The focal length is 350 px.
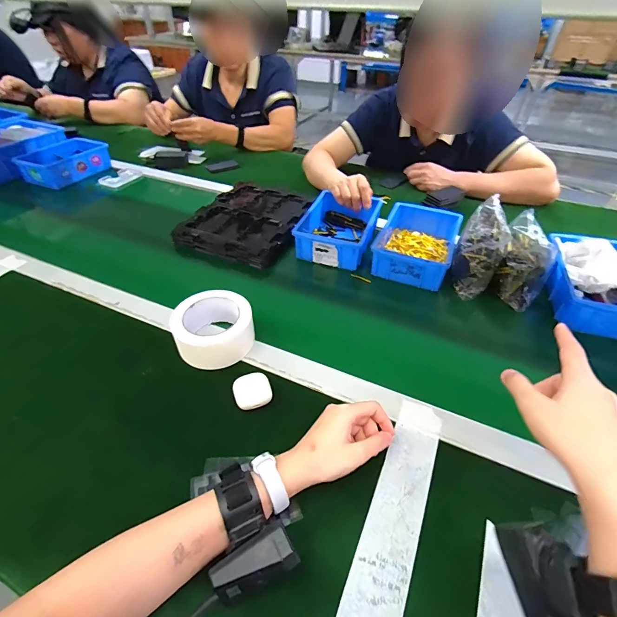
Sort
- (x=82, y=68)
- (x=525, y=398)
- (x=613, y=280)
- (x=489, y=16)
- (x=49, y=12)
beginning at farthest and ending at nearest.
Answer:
(x=82, y=68)
(x=49, y=12)
(x=489, y=16)
(x=613, y=280)
(x=525, y=398)

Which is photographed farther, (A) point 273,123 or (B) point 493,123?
(A) point 273,123

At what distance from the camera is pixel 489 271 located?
1.889 ft

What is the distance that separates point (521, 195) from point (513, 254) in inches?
14.17

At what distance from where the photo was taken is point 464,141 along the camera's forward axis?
35.14 inches

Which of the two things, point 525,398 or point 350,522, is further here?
point 350,522

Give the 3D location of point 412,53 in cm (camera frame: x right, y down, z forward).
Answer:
(23.4, -57.5, 78.2)

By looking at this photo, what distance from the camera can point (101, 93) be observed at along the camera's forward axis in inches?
47.77

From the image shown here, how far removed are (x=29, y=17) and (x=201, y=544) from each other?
157.8 centimetres

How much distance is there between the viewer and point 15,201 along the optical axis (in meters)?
0.901

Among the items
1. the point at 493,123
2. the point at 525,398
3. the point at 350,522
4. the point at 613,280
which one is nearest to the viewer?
the point at 525,398

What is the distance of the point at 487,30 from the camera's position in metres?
0.755

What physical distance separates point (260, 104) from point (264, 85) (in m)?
0.061

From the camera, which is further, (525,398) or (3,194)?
(3,194)

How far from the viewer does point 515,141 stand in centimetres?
84.1

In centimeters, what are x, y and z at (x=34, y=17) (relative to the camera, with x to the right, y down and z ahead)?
(-86.1, -91.4, 109.1)

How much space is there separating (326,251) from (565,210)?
0.667m

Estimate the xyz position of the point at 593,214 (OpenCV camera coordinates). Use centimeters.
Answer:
(70.1, -23.1, 85.4)

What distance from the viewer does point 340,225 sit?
762 millimetres

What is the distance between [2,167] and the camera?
0.856 meters

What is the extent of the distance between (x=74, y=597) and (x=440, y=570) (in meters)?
0.303

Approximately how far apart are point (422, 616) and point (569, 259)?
1.903ft

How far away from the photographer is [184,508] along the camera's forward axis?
318 millimetres
